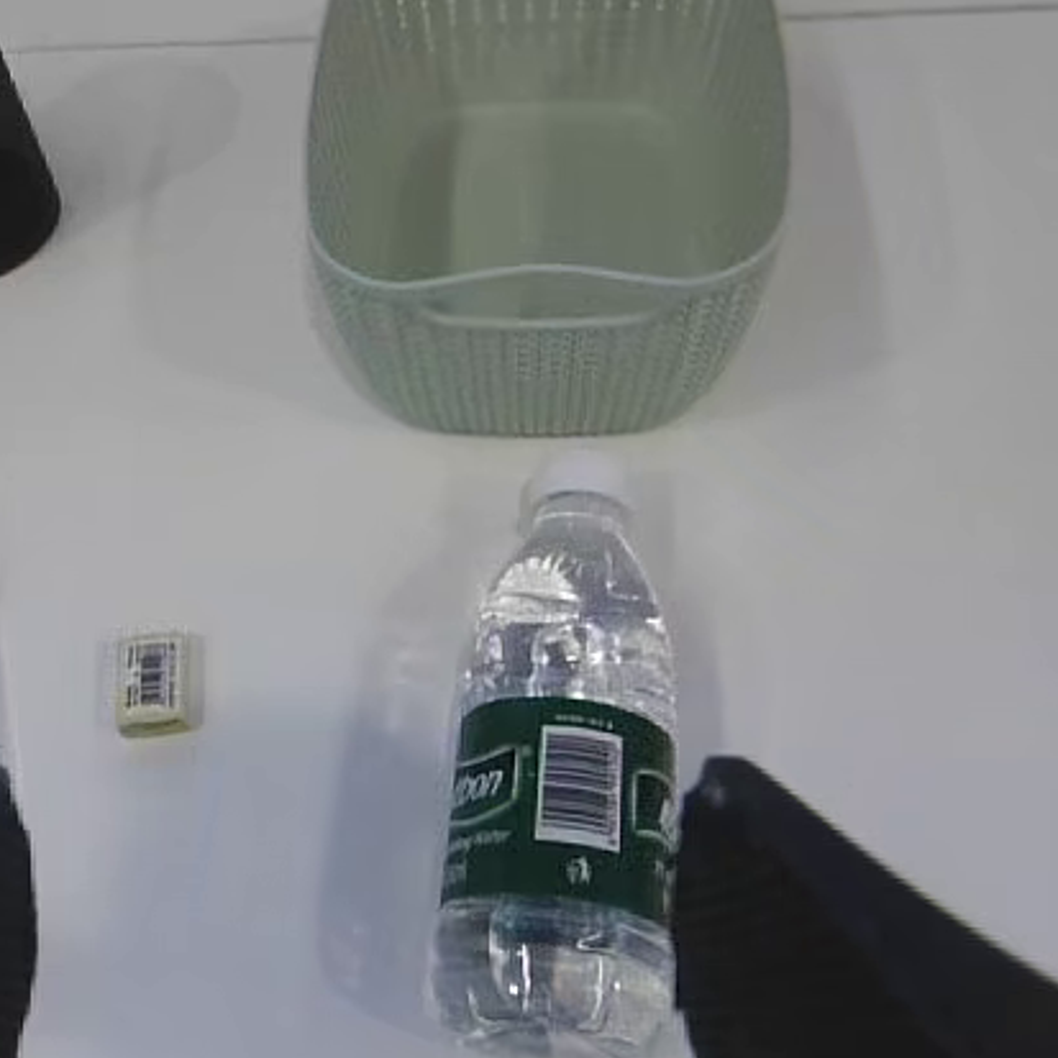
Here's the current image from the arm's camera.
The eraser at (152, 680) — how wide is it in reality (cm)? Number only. 2.8
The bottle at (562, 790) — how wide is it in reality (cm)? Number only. 5.6
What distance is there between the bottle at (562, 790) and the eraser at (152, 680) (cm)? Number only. 14.4
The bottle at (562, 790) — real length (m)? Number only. 0.171
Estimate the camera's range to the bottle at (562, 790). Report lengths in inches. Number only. 12.6
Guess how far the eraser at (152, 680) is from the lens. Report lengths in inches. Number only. 15.8
